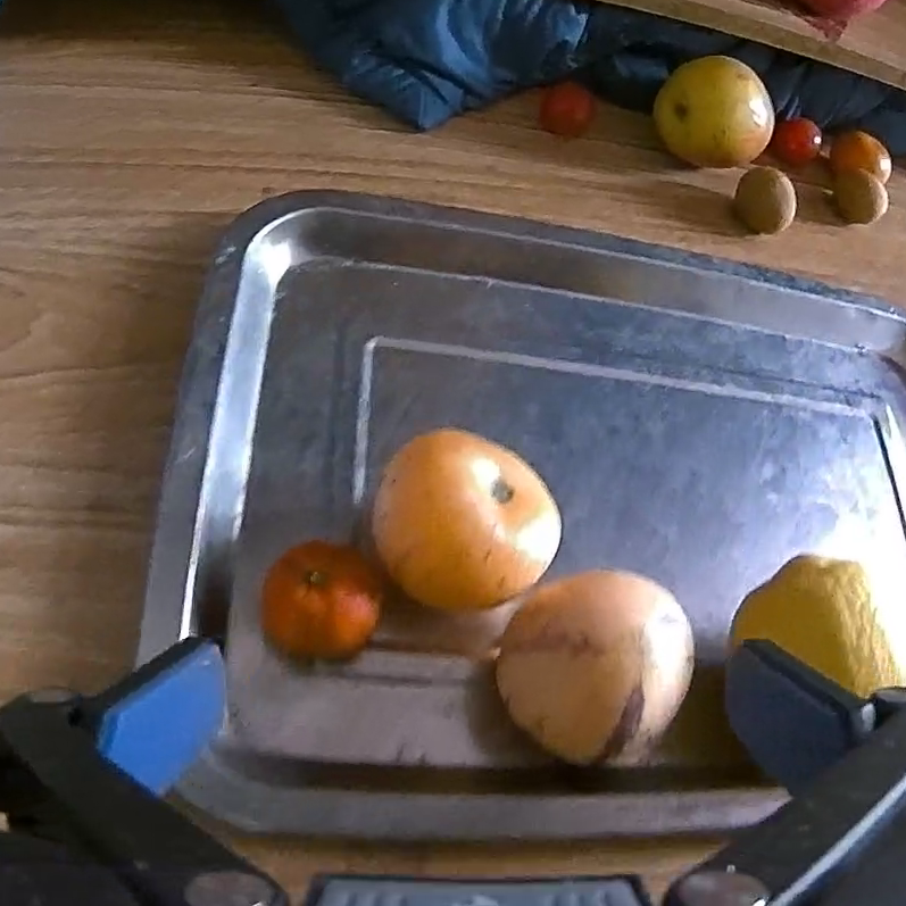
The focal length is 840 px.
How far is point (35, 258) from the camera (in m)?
0.254
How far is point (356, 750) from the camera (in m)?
0.204
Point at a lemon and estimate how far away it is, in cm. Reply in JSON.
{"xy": [819, 612], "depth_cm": 19.9}
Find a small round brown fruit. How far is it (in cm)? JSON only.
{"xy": [762, 197], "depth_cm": 33.8}
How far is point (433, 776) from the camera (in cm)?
20.4
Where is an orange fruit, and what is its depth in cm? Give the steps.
Pixel: (319, 591)
Endpoints: (260, 597), (381, 603)
Apparent size = √((381 - 260)² + (603 - 597)²) = 121 px
True size ≈ 3.0 cm
Distance from the camera = focal length · true size / apparent size = 840 · 3.0 / 121 = 20.8 cm
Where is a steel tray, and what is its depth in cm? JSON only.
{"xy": [717, 422], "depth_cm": 28.7}
